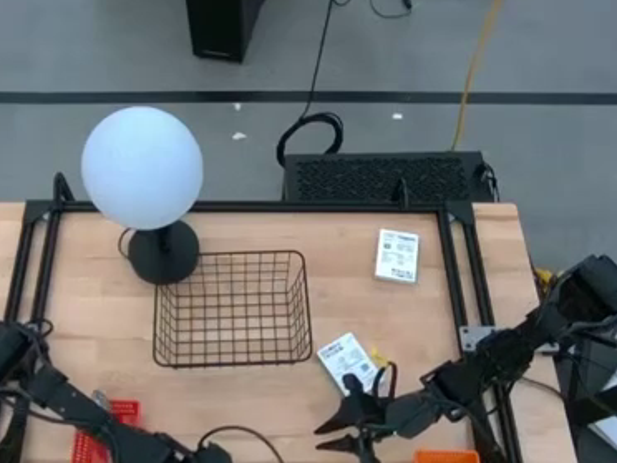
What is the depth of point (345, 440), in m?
0.843
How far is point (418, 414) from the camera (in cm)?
74.7
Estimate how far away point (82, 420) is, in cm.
68.0
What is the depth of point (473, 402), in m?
0.798
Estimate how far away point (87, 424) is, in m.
0.683
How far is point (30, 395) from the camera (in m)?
0.651
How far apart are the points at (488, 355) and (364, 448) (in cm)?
24.0
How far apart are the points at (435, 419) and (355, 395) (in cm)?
12.2
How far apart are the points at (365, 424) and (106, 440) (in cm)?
37.5
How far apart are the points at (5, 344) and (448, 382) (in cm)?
63.7
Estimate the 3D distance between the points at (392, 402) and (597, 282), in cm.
33.3
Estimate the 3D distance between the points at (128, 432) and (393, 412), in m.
0.409
